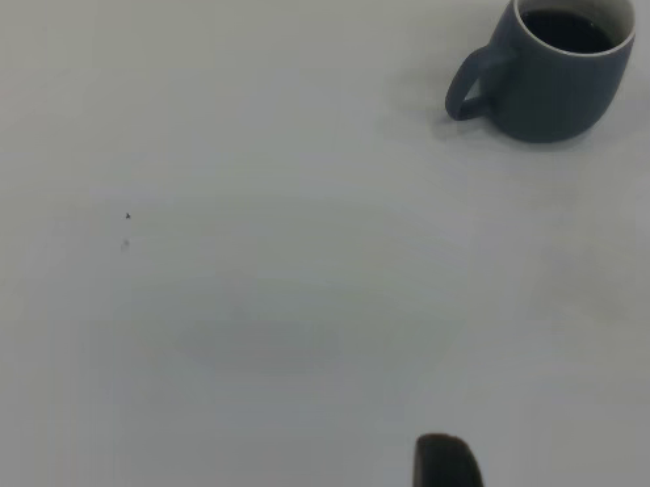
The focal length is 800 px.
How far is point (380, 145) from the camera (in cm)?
58.5
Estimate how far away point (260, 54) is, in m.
0.617
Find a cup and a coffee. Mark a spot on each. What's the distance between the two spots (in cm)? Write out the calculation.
Cup: at (549, 70), depth ≈ 50.9 cm
Coffee: at (566, 30), depth ≈ 55.4 cm
Offset across the image ≈ 4.7 cm
Depth offset = 55.4 − 50.9 = 4.5 cm
Total distance = √(offset across the image² + depth offset²) = √(4.7² + 4.5²) = 6.5 cm
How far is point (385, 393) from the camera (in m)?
0.506
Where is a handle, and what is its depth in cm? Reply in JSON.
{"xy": [490, 55], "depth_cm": 51.5}
